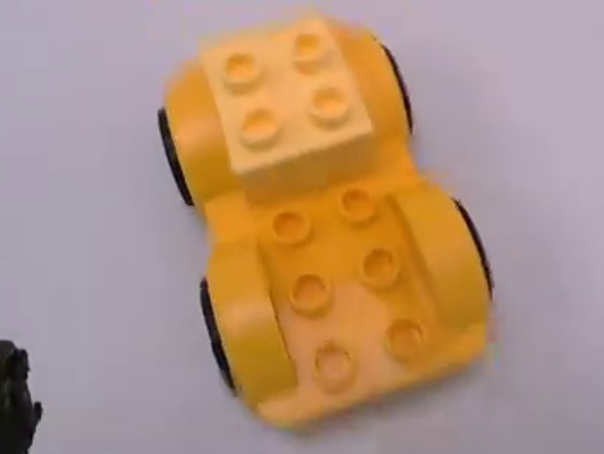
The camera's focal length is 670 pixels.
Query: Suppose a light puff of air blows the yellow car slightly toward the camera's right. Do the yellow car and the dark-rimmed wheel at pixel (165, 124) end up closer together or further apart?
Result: Further apart
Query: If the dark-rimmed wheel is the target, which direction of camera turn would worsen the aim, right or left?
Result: Right
